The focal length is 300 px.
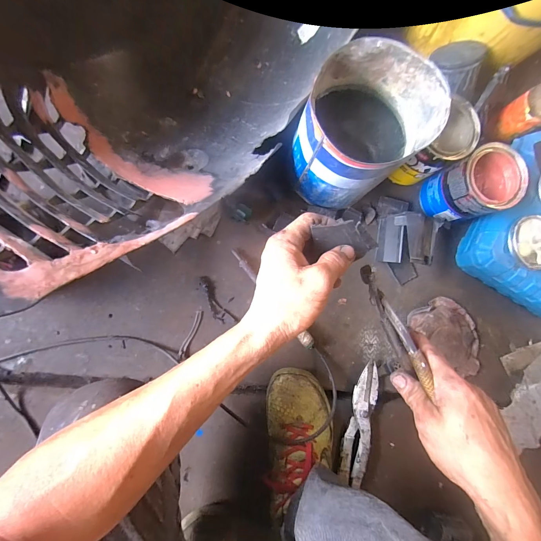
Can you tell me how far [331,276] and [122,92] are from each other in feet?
1.513

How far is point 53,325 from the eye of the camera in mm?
470

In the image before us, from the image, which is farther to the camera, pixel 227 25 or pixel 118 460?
pixel 227 25

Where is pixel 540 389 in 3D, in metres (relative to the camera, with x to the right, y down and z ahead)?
(0.491, 0.216, 0.547)

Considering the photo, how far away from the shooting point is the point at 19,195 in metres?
0.309

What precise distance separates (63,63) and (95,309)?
1.143 ft

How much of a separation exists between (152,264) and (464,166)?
0.516m

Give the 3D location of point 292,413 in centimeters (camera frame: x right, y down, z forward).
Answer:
(3.4, 22.4, 47.0)

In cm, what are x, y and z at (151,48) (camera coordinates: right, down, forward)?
(-19.0, -35.4, 47.9)

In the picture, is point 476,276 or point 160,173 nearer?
point 160,173

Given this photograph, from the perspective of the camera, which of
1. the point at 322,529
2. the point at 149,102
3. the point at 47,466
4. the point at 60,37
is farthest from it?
the point at 149,102

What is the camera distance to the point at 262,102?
51.6cm

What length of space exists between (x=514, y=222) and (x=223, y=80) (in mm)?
556

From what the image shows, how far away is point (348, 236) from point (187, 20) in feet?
1.592

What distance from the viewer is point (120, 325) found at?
0.489 meters

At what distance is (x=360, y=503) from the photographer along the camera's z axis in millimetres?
305

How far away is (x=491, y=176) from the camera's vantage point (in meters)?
0.498

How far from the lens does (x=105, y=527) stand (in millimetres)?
216

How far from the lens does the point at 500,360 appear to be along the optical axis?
569 mm

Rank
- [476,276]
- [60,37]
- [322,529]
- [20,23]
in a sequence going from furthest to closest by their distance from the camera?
[476,276], [60,37], [20,23], [322,529]

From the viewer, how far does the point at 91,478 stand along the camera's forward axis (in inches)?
7.86

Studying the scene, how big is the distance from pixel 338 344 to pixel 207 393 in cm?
35.1
